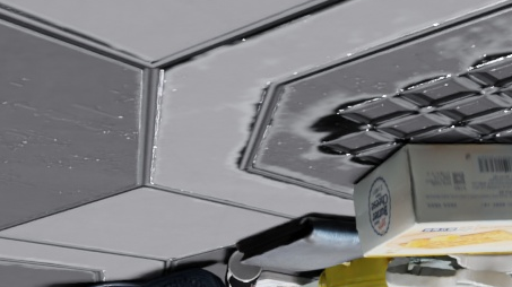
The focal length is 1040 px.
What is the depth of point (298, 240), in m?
0.890
